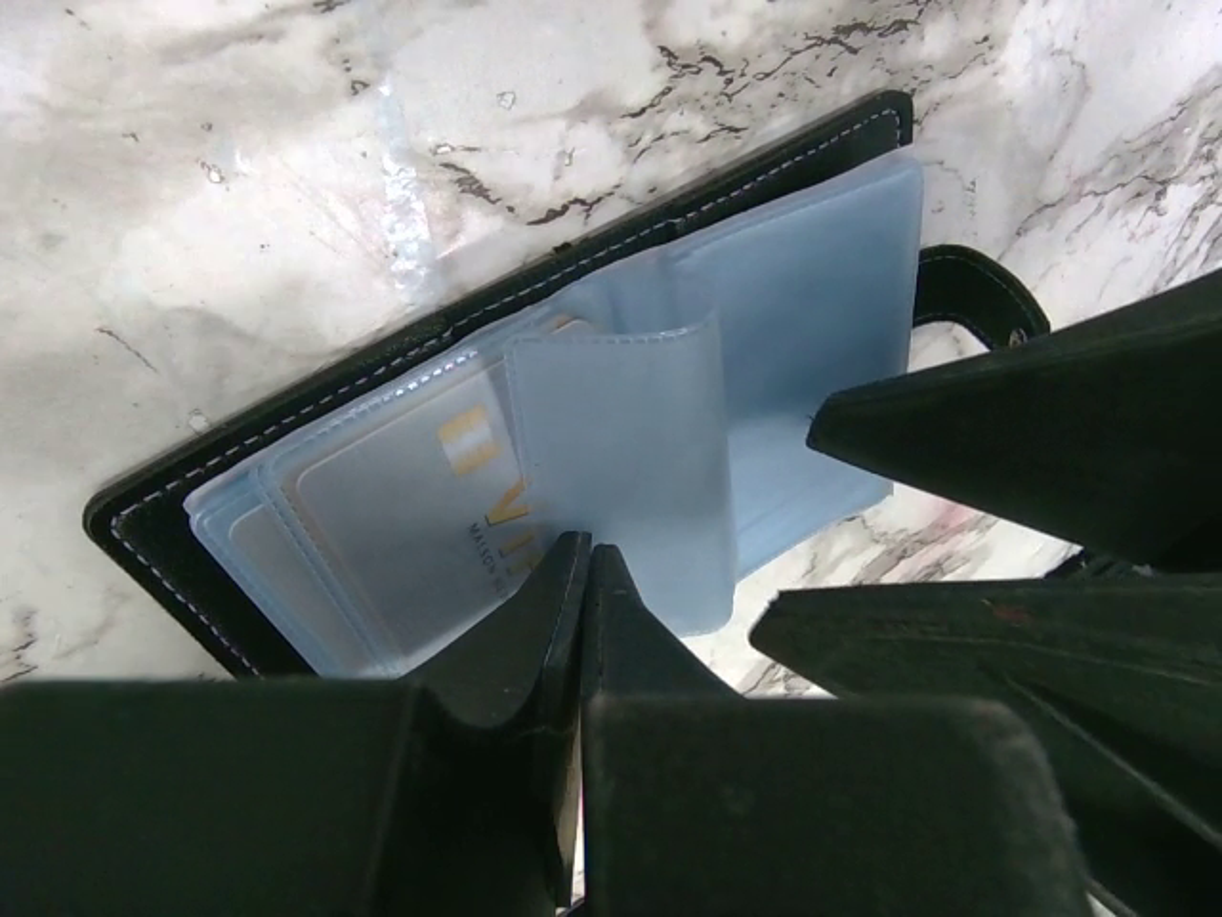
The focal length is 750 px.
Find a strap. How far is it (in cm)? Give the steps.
Position in the image: (965, 287)
Edge pixels: (972, 335), (994, 262)
Apparent size = sqrt((994 - 972)**2 + (335 - 262)**2) = 76 px
Real size ~ 1.8 cm
Depth = focal length * real size / apparent size = 750 * 1.8 / 76 = 17.8 cm
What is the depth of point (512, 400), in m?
0.125
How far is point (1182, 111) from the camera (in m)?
0.210
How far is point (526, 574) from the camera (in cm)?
14.5
